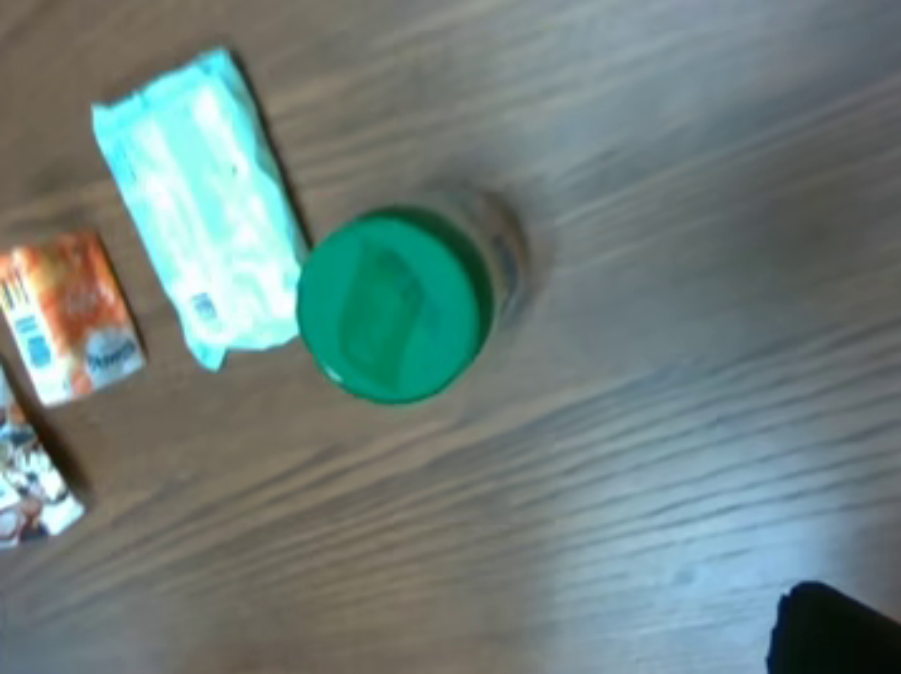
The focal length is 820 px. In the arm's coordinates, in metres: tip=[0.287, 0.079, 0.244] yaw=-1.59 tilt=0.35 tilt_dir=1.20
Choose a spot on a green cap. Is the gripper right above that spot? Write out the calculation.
Green cap: pixel (397, 294)
Where the gripper would land: (600, 224)
Gap right in the image: about -0.057 m
Gap up in the image: about -0.012 m
Image right, in the arm's axes = (cos(yaw), sin(yaw)) = (cos(-1.59), sin(-1.59)) = (-0.019, -1.000)
Image up, in the arm's axes = (-sin(yaw), cos(yaw)) = (1.000, -0.019)
Move = gap right * image right + gap up * image up = -0.057 * (-0.019, -1.000) + (-0.012) * (1.000, -0.019) = (-0.011, 0.057) m
Target = tip + move = (0.287, 0.079) + (-0.011, 0.057) = (0.276, 0.136) m
Distance to move = sqrt((-0.011)^2 + 0.057^2) = 0.058 m
Lined up (within 0.02 m)? 0.058 >= 0.02, so no
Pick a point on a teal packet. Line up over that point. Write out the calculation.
Teal packet: pixel (182, 145)
Where the gripper would land: (600, 224)
Gap right in the image: about -0.176 m
Gap up in the image: about 0.027 m
Image right, in the arm's axes = (cos(yaw), sin(yaw)) = (cos(-1.59), sin(-1.59)) = (-0.019, -1.000)
Image up, in the arm's axes = (-sin(yaw), cos(yaw)) = (1.000, -0.019)
Move = gap right * image right + gap up * image up = -0.176 * (-0.019, -1.000) + 0.027 * (1.000, -0.019) = (0.030, 0.175) m
Target = tip + move = (0.287, 0.079) + (0.030, 0.175) = (0.317, 0.254) m
Distance to move = sqrt(0.030^2 + 0.175^2) = 0.178 m
Lined up before the move (within 0.02 m)? 0.178 >= 0.02, so no
